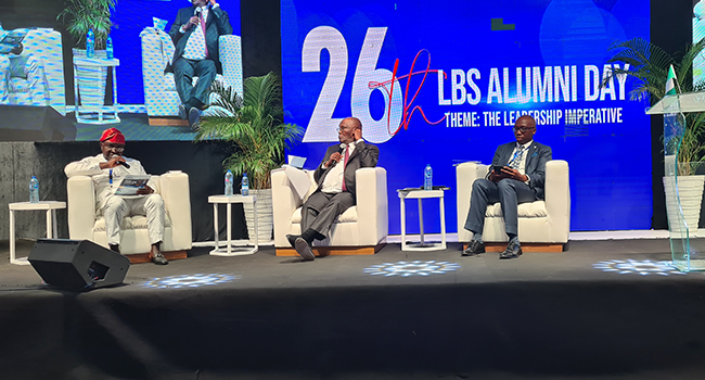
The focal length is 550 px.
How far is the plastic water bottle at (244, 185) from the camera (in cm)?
505.1
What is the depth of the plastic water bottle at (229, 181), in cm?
502.3
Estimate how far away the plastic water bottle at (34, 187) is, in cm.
461.3
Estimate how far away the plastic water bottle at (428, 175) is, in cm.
477.3
